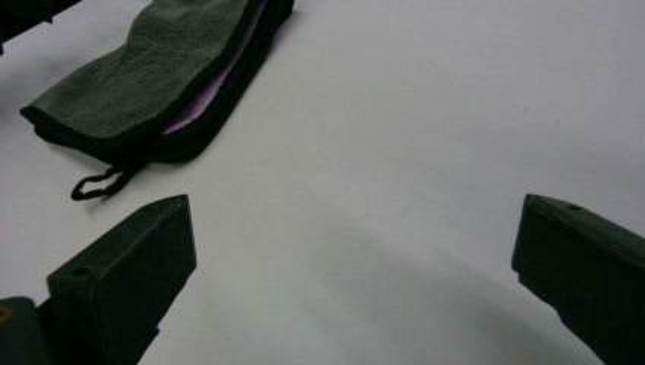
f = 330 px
Prompt: How much is the distance from pixel column 178, row 73 to pixel column 422, row 178?
A) 114.0 cm B) 18.1 cm C) 61.7 cm D) 33.4 cm
Response: B)

Prompt: Is it pixel column 98, row 219 or pixel column 143, row 336 that's farther from the camera?
A) pixel column 98, row 219 B) pixel column 143, row 336
Response: A)

Prompt: Could you figure out which of the towel seen at column 155, row 79 and pixel column 119, row 19 is farther away?
A) pixel column 119, row 19 B) the towel seen at column 155, row 79
Response: A)

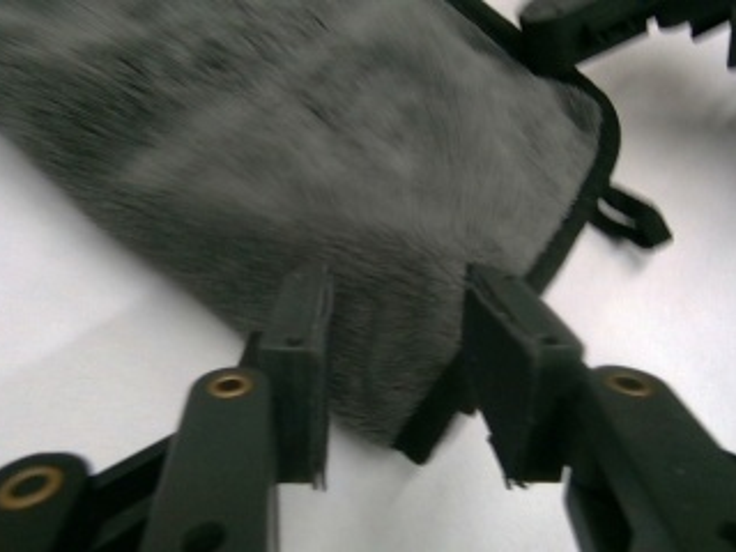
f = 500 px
Prompt: How much is the distance from pixel column 537, row 74 to the towel seen at column 318, row 150?
A) 6.5 cm B) 10.3 cm C) 4.1 cm
Response: B)

Prompt: Is it pixel column 412, row 28 or the towel seen at column 318, row 150 that's farther from the camera?
A) pixel column 412, row 28 B) the towel seen at column 318, row 150
Response: A)

Prompt: Could you figure out which of pixel column 684, row 166 and pixel column 65, row 288 is farther away?
A) pixel column 684, row 166 B) pixel column 65, row 288
Response: A)

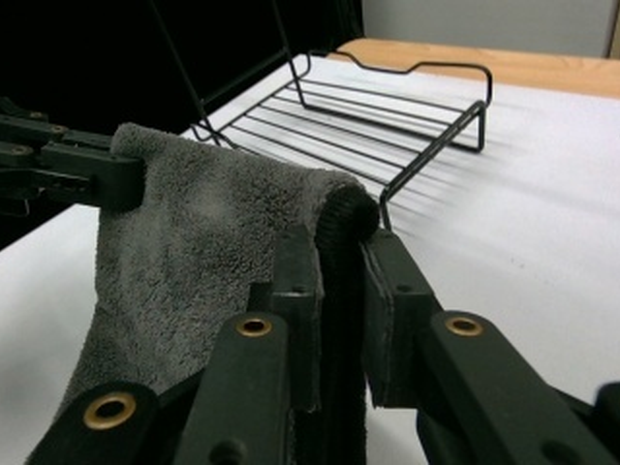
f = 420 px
Prompt: How much is the distance from the towel seen at column 188, row 252 to pixel column 388, row 427?
A) 20.1 cm B) 12.3 cm
Response: B)

Prompt: Is it pixel column 500, row 31 or the towel seen at column 188, row 252 that's farther from the camera?
A) the towel seen at column 188, row 252 B) pixel column 500, row 31
Response: B)

Prompt: Could you figure out which of pixel column 564, row 95 and pixel column 535, row 312 is farther away?
A) pixel column 564, row 95 B) pixel column 535, row 312
Response: A)

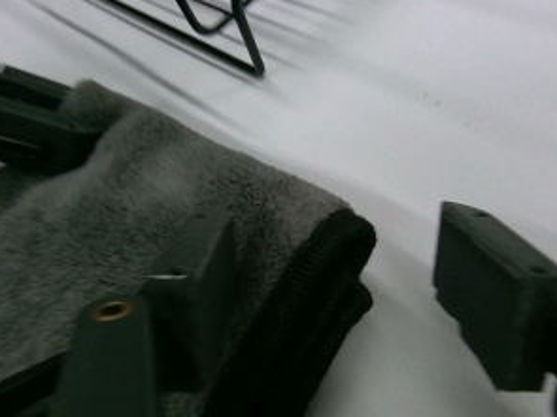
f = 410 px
Prompt: How much is the distance from the towel seen at column 136, row 225 to pixel column 505, row 97?
A) 13.8 cm B) 2.2 cm C) 4.1 cm D) 7.5 cm
Response: A)

Prompt: Could you figure out which of pixel column 263, row 199 and pixel column 546, row 93 is farther away?
A) pixel column 263, row 199 B) pixel column 546, row 93
Response: B)

